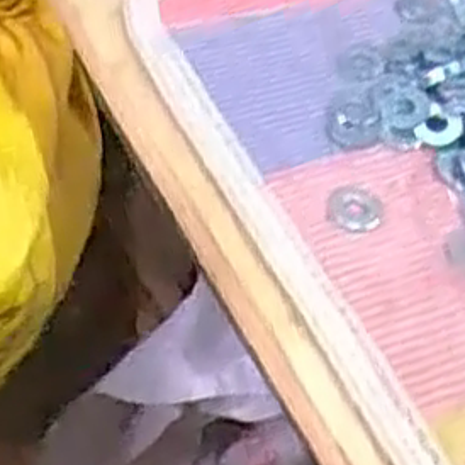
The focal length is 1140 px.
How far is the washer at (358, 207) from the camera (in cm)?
40.2
